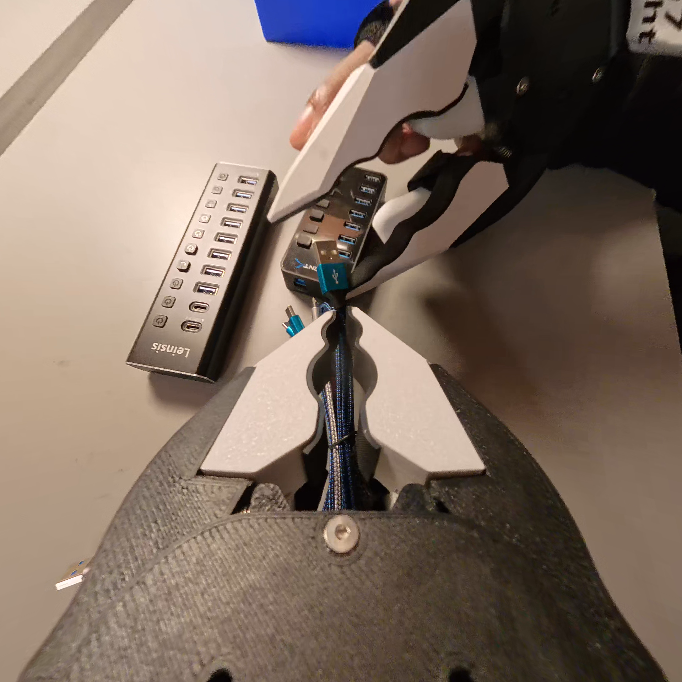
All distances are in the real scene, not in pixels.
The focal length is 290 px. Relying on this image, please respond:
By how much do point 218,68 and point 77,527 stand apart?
1.373ft

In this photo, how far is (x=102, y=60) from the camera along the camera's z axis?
304mm

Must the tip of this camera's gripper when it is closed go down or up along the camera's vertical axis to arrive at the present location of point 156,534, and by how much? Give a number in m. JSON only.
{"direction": "down", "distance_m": 0.052}

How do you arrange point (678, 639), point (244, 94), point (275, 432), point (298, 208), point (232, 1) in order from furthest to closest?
point (232, 1)
point (244, 94)
point (678, 639)
point (298, 208)
point (275, 432)

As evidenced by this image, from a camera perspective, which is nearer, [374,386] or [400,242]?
[374,386]

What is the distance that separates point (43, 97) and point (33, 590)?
0.417 metres

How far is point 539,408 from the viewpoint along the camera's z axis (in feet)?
0.608

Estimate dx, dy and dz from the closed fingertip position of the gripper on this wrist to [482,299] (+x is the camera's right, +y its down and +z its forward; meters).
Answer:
(0.105, -0.015, 0.059)

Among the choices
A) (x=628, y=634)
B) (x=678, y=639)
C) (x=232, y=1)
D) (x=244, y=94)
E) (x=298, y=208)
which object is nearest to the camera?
(x=628, y=634)

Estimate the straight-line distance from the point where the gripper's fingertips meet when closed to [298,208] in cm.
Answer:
5.4

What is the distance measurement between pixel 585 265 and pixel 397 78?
0.687 feet

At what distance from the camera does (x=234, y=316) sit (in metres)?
0.195

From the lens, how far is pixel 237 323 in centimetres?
20.5

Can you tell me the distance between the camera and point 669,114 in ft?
0.684

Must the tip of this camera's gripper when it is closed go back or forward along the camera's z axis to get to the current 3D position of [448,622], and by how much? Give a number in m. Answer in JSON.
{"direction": "back", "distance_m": 0.112}

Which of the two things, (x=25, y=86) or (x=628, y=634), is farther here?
(x=25, y=86)

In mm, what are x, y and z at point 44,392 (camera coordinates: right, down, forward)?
(-193, 34, 186)

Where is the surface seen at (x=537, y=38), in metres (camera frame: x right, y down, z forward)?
(0.075, -0.116, 0.110)

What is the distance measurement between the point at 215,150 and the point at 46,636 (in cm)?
34.7

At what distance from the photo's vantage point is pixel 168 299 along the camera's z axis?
0.600 ft

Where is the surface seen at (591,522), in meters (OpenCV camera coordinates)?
(0.143, 0.104, 0.164)

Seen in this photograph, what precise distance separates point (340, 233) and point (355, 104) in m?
0.098

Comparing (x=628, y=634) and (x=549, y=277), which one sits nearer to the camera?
(x=628, y=634)

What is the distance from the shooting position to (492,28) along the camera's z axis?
0.110 m

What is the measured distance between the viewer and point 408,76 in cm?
10.5

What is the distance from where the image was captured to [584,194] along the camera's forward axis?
0.247m
